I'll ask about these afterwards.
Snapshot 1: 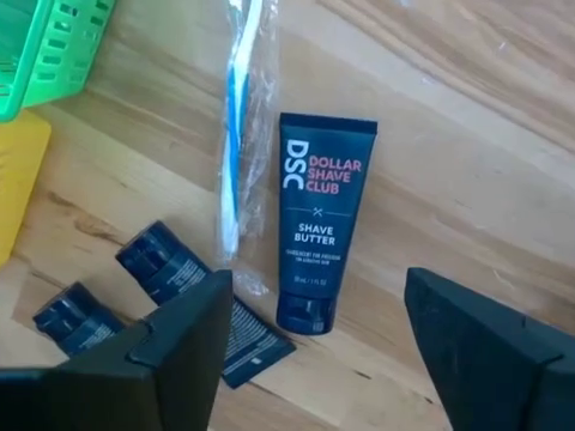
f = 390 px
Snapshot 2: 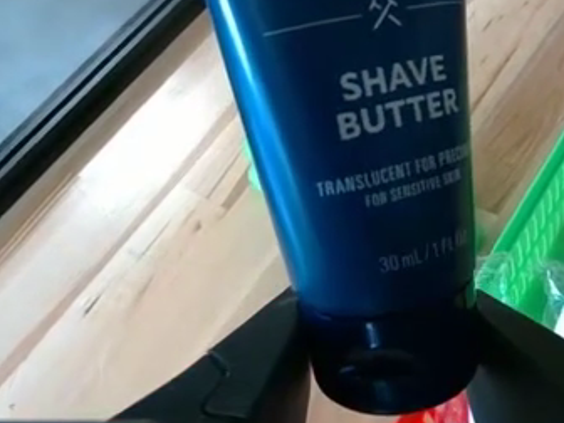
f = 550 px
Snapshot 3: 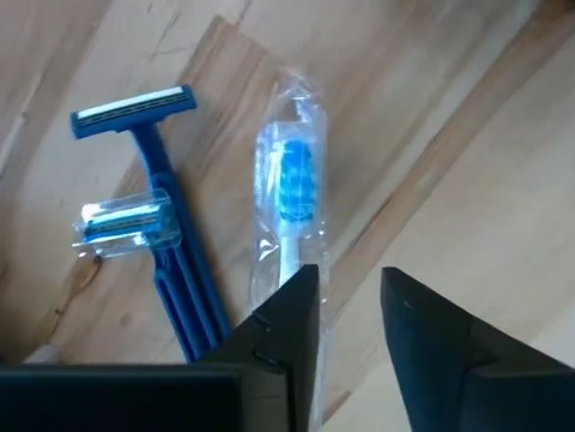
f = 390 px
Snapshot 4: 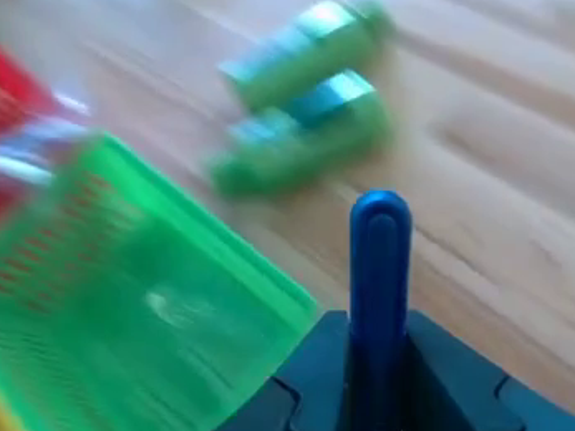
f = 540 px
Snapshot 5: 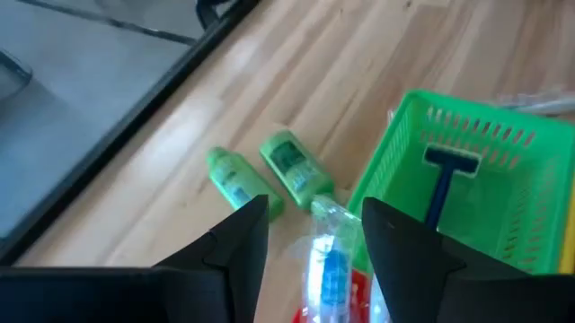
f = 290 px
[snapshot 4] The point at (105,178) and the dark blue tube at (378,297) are 228 mm apart.
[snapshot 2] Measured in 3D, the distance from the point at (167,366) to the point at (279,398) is 222 mm.
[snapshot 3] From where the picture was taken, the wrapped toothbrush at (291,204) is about 132 mm away.
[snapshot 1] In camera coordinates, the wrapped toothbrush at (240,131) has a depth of 193 mm.
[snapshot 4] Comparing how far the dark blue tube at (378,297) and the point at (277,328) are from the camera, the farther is the point at (277,328).
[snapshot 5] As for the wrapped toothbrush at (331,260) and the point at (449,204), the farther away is the point at (449,204).
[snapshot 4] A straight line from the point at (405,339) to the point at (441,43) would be 265 mm long.
